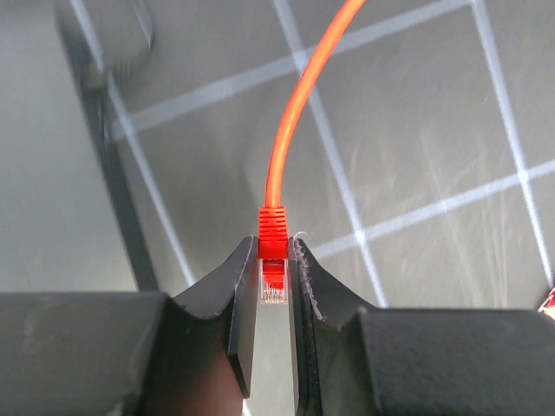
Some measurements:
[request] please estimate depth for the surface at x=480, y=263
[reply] 8.1 in
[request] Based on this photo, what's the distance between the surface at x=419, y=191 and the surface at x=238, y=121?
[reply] 4.5 in
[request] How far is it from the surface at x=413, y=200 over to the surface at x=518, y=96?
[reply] 3.4 in
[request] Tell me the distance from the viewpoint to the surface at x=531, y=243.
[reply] 8.1 in
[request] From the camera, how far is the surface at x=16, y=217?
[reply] 6.9 in
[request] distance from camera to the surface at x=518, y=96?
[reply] 7.7 in
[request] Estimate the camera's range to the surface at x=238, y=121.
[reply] 7.6 in
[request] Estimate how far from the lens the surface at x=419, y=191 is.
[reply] 7.9 in
